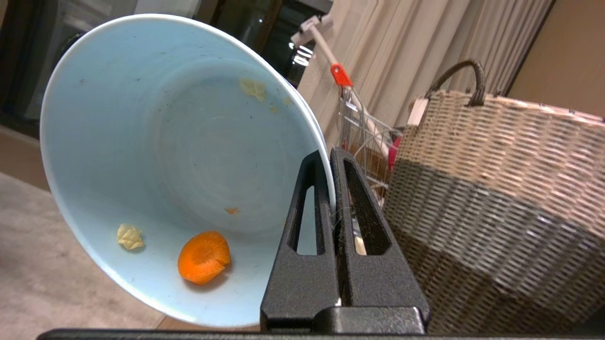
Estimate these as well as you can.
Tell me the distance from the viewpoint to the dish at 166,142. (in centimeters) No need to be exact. I'd estimate 16 centimeters.
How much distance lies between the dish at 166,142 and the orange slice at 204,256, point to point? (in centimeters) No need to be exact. The distance is about 6 centimeters.
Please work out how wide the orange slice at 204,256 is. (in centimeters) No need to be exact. The orange slice at 204,256: about 3 centimeters.
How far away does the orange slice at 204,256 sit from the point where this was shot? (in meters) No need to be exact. I'd estimate 0.15 meters.
